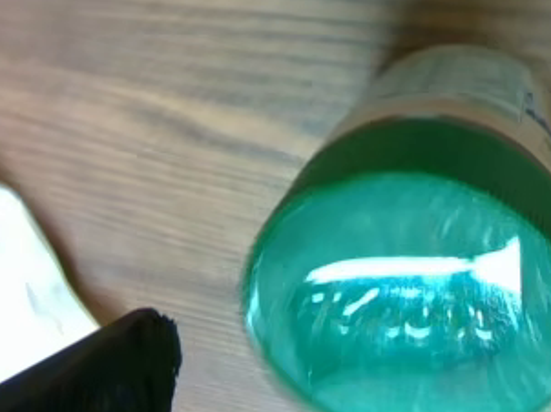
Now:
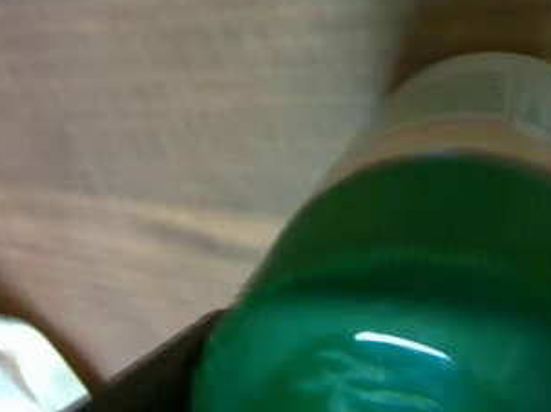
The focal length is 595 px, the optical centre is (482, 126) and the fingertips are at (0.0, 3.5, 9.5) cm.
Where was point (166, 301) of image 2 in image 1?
[143, 181]
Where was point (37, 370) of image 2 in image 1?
[11, 236]
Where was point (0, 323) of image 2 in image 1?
out of view
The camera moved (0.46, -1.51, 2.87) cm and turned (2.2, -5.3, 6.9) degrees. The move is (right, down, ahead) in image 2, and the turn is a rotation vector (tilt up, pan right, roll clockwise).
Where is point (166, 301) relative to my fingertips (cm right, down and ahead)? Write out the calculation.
Same point in image 1: (143, 181)
Lens distortion: small
Corrected for the turn = (143, 181) rotated by (-2.2, 5.3, -6.9) degrees = (221, 237)
Shift in y = 237 - 301 = -64 px
Pixels from centre = 237 - 126 = 111 px
Depth = (focal length * move down - pixels from centre * move ahead) / shift = (595 * (-1.51) - 111 * 2.87) / (-64) = (-898.45 - 318.57) / (-64) = -1217.02 / (-64) = 19.0 cm
Right of the camera = (x - centre x) * depth / focal length = (166 - 482) * 19.0 / 595 = -10.1 cm
Down from the camera = (y - centre y) * depth / focal length = (301 - 126) * 19.0 / 595 = 5.6 cm
Offset = (right, down, depth) - fingertips = (-10.1, 5.6, 19.0) - (0.0, 3.5, 9.5) = (-10.1, 2.1, 9.5) cm
Between the fingers? no
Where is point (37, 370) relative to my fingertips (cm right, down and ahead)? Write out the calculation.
Same point in image 1: (11, 236)
Lens distortion: small
Corrected for the turn = (11, 236) rotated by (-2.2, 5.3, -6.9) degrees = (107, 302)
Shift in x = 107 - 37 = 70 px
Pixels from centre = 107 - 482 = -375 px
Depth = (focal length * move right - pixels from centre * move ahead) / shift = (595 * 0.46 - (-375) * 2.87) / 70 = (273.7 - (-1076.25)) / 70 = 1349.95 / 70 = 19.3 cm
Right of the camera ≈ -14.6 cm
Down from the camera ≈ 8.0 cm
Offset = (right, down, depth) - fingertips = (-14.6, 8.0, 19.3) - (0.0, 3.5, 9.5) = (-14.6, 4.5, 9.8) cm
Between the fingers? no
